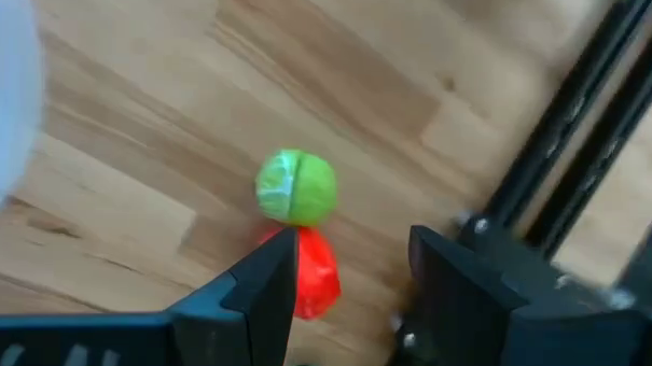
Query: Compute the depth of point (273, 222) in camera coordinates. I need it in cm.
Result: Depth: 25.9 centimeters.
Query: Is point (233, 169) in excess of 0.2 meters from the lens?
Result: Yes.
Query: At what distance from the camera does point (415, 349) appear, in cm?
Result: Somewhere near 28.0 centimeters.
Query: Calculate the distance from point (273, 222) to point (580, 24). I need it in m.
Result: Straight line: 0.308 meters.
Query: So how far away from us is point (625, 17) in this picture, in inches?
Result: 11.7 inches from the camera.
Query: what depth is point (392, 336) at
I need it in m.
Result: That's 0.307 meters.
